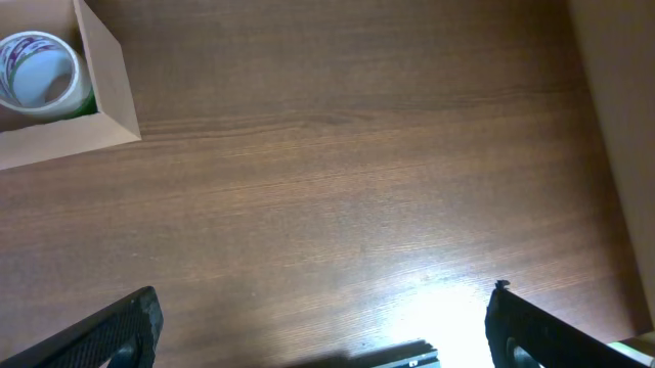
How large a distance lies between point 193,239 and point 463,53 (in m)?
0.476

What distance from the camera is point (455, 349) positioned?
44.4 centimetres

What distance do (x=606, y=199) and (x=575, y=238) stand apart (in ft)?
0.280

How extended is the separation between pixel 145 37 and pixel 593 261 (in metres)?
0.718

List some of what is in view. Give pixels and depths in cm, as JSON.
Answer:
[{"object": "box", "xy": [107, 97], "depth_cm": 35.3}, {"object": "roll", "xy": [38, 75], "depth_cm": 38.4}]

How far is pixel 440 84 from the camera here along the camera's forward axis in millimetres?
498

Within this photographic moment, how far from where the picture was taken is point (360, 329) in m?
0.430

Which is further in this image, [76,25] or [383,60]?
[383,60]

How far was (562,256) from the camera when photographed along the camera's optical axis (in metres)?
0.486

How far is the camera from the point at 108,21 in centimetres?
44.2

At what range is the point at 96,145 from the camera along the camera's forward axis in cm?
40.4

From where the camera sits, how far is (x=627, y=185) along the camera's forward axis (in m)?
0.503

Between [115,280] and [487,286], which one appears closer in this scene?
[115,280]

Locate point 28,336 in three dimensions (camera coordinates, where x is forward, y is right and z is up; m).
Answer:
(0.377, -0.339, -0.176)

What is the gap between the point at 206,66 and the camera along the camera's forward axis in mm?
452

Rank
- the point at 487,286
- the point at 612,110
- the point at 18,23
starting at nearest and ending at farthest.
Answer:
the point at 18,23, the point at 487,286, the point at 612,110

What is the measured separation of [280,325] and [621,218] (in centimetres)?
53.8

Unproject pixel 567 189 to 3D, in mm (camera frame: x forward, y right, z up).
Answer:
(503, 372, -10)
